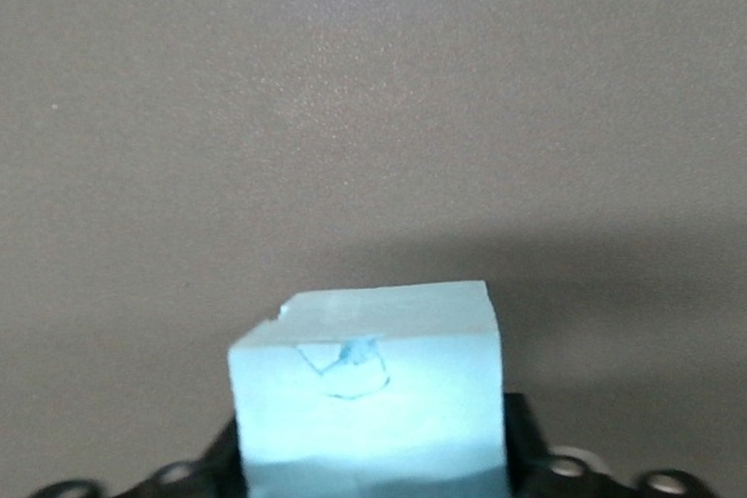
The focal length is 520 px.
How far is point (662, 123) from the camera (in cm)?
15.5
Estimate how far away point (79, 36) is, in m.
0.162
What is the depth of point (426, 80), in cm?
15.7
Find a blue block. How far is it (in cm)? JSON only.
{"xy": [368, 393], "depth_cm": 10.5}
